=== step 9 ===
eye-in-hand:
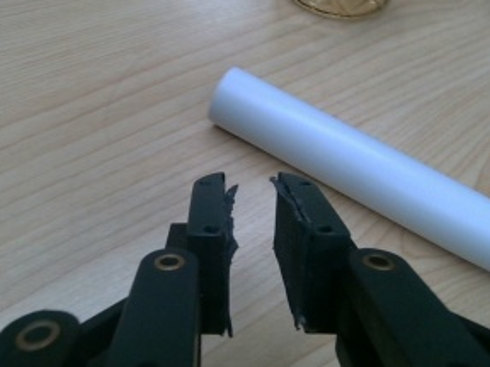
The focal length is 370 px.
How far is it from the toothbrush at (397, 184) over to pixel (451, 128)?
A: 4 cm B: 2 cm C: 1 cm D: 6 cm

D

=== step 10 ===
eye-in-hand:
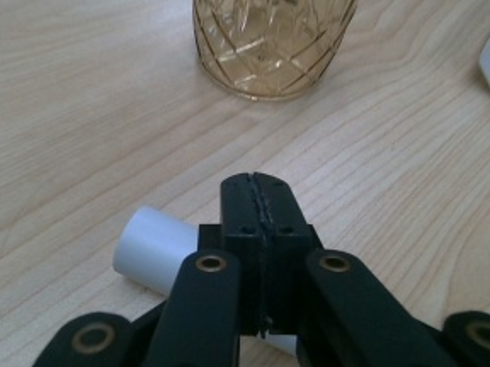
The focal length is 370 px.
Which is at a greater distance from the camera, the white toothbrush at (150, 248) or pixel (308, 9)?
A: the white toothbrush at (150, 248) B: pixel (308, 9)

B

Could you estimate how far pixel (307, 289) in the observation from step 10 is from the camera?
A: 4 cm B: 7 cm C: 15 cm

B

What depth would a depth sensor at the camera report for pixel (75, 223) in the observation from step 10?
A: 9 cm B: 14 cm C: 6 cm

B

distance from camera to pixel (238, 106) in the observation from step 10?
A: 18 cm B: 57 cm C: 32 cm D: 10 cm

A

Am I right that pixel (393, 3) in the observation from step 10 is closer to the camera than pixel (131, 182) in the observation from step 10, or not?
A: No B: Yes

A

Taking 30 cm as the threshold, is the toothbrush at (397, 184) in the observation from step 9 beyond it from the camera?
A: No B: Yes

A

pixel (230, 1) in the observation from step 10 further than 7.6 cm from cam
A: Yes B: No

A

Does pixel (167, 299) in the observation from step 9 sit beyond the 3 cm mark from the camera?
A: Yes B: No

A

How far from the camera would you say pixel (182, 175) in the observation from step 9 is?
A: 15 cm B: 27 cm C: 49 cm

A

